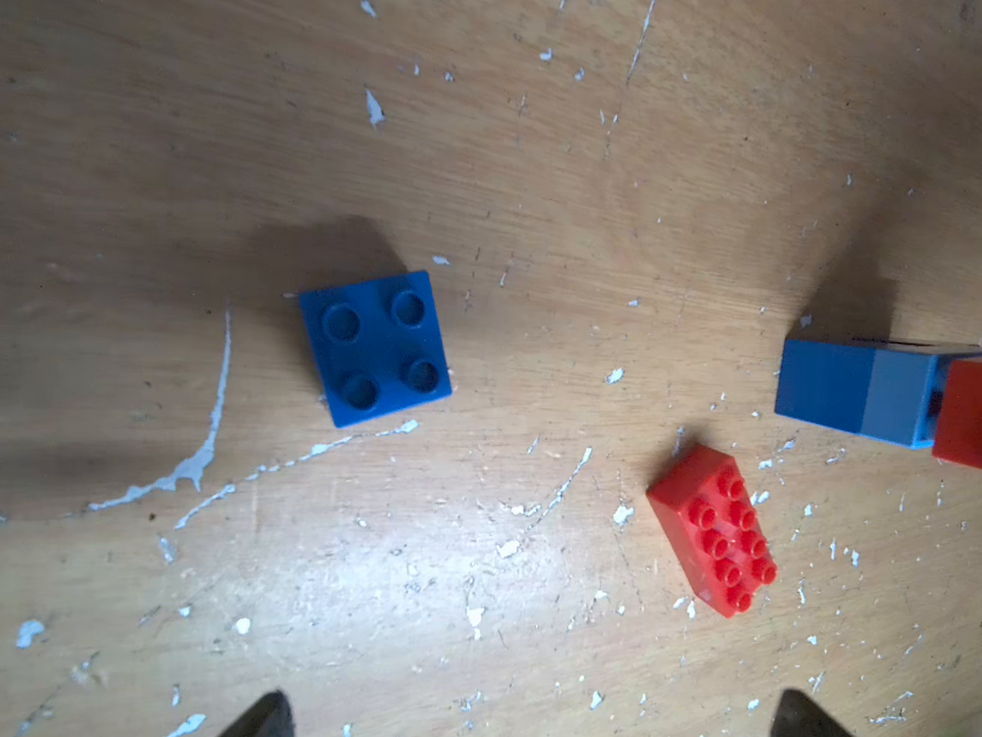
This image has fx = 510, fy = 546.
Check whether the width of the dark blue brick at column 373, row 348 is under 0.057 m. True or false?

true

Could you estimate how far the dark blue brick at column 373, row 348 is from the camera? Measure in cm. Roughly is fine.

Close to 13 cm.

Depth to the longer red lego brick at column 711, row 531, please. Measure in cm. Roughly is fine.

It's 20 cm away.

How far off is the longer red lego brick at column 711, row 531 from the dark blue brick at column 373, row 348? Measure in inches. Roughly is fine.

~6 in

